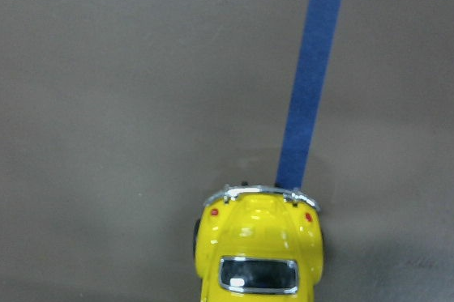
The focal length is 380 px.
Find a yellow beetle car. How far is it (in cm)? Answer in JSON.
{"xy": [259, 247], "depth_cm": 12.6}
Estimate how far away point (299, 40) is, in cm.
12.7
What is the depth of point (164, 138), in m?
0.144
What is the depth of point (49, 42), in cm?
13.6
